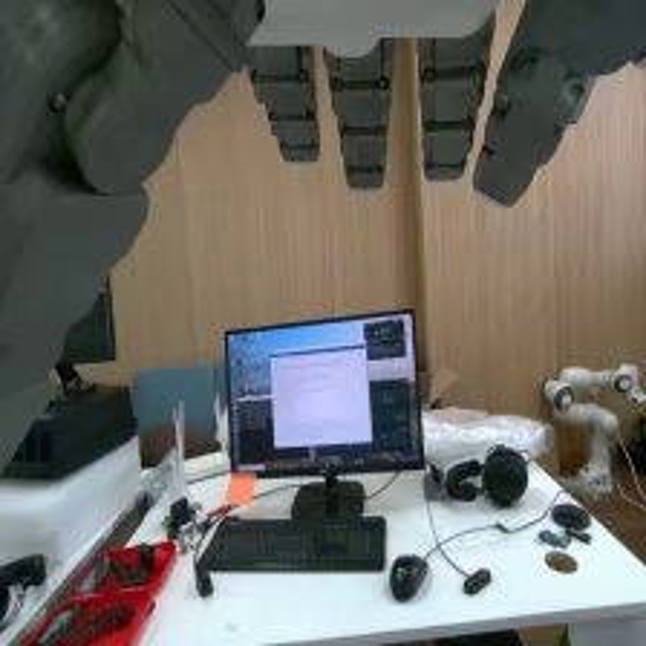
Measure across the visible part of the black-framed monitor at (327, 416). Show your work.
Physical span ≈ 52.1 cm
Edge pixels: (232, 423), (419, 410)
Apparent span = sqrt((419 - 232)^2 + (423 - 410)^2) = 187 px
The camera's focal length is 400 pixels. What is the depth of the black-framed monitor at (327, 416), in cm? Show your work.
Distance = focal length * physical span / apparent span = 400 * 52.1 / 187 = 111.4 cm
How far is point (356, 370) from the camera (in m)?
1.074
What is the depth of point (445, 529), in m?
0.953
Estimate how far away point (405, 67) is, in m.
2.578
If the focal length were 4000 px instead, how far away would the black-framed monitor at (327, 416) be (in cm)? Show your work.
Distance = focal length * physical span / apparent span = 4000 * 52.1 / 187 = 1114.4 cm
